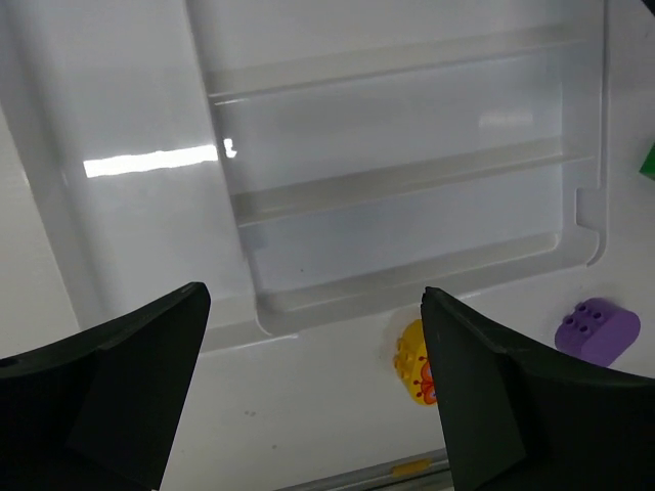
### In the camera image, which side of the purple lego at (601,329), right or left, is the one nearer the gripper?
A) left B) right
A

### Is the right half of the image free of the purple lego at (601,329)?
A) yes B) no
B

